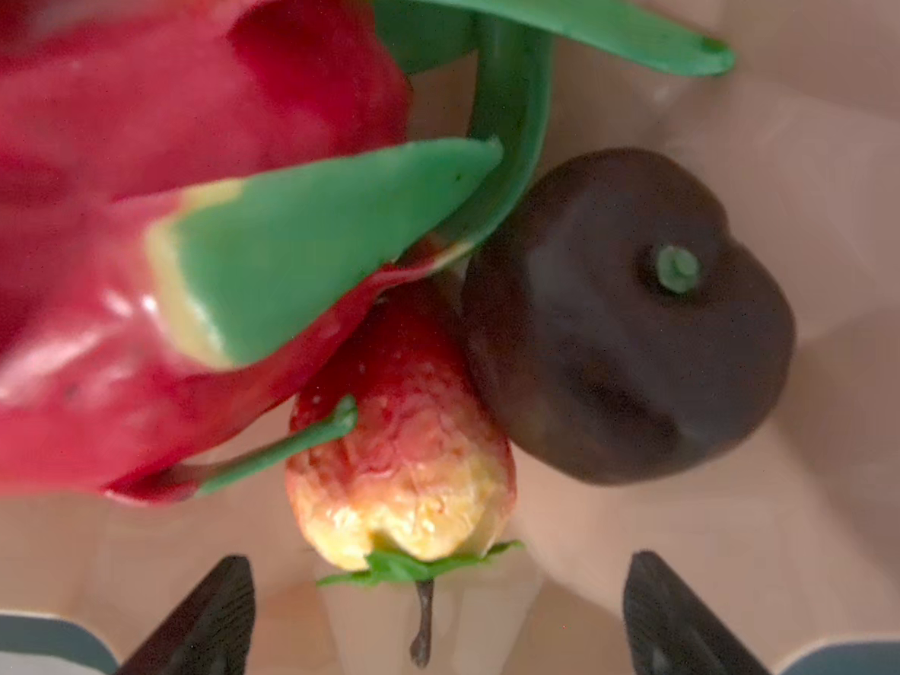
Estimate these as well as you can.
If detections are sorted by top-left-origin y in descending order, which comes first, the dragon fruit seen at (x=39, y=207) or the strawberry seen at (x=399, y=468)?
the strawberry
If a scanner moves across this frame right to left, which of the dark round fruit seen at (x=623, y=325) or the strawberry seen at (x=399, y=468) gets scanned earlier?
the dark round fruit
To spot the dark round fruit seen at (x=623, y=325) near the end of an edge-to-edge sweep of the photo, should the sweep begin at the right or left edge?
left
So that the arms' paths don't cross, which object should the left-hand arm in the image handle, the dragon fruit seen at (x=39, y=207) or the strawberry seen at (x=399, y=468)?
the dragon fruit
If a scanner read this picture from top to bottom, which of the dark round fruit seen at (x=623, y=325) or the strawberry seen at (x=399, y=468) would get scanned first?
the dark round fruit
